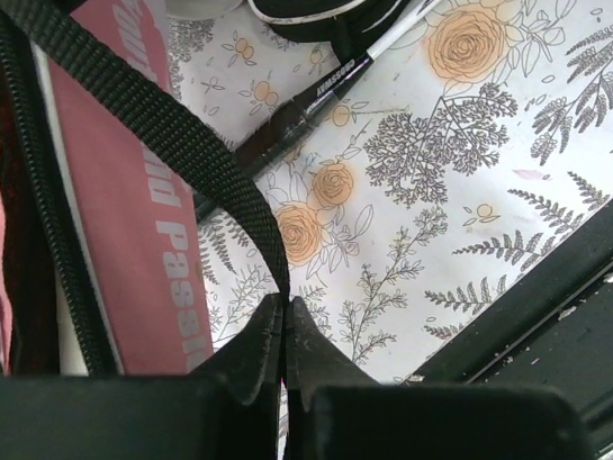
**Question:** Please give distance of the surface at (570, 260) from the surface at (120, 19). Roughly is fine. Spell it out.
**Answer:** Twenty-three centimetres

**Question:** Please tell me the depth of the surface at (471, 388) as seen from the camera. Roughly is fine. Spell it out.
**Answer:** Three centimetres

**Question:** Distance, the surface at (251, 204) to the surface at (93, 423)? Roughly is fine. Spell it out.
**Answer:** Ten centimetres

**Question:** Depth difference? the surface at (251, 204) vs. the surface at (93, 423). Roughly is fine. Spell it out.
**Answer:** Ten centimetres

